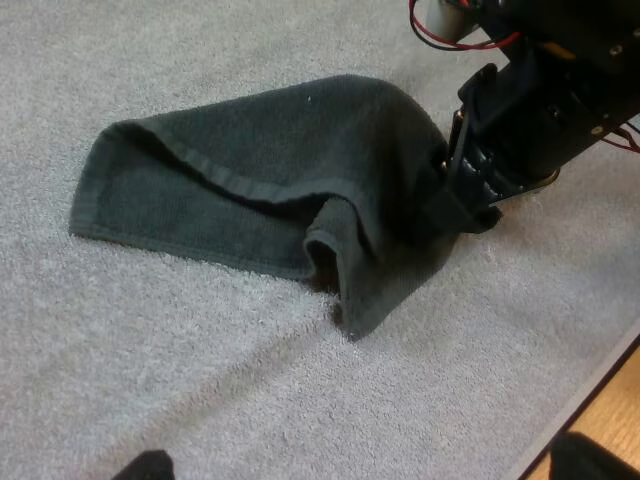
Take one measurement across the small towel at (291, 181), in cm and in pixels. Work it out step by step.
Physical size ≈ 21.1 cm
Edges: (129, 120), (453, 242)
Apparent size = √((453 - 129)² + (242 - 120)²) = 346 px
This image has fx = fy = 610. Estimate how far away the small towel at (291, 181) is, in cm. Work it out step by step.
Distance = focal length × physical size / apparent size = 610 × 21.1 / 346 = 37.2 cm
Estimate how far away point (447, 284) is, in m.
0.39
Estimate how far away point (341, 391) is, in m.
0.34
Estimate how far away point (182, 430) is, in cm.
30.7
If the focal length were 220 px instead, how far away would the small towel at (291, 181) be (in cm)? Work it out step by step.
Distance = focal length × physical size / apparent size = 220 × 21.1 / 346 = 13.4 cm
